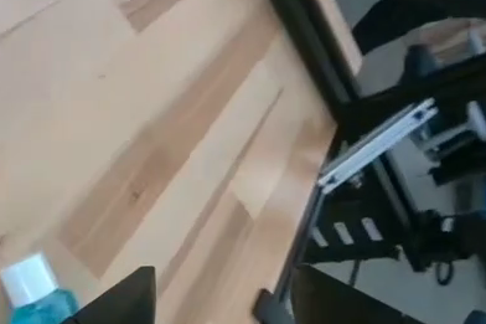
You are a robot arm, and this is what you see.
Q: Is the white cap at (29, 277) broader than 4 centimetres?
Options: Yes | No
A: No
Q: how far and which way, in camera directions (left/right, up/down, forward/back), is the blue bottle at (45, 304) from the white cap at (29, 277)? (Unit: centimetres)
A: Right by 0.8 centimetres, down by 1.3 centimetres, forward by 0.0 centimetres.
